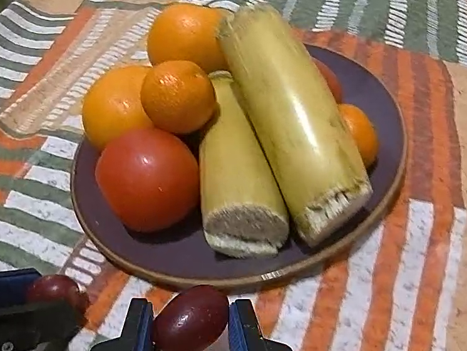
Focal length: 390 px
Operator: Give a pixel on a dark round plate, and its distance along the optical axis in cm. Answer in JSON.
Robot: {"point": [386, 104], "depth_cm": 19}
